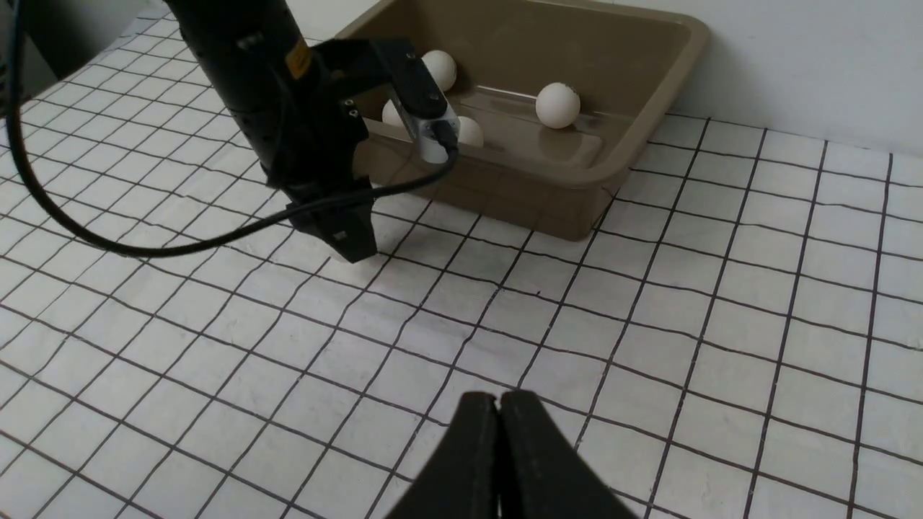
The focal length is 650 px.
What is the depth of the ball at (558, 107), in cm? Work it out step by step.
True span: about 4.0 cm
Endpoints: (558, 83), (558, 128)
Span in the image = 128 - 83 = 45 px
Depth = focal length * true span / span in the image = 650 * 4.0 / 45 = 57.8 cm
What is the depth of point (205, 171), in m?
0.655
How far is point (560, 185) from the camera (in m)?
0.435
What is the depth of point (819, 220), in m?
0.497
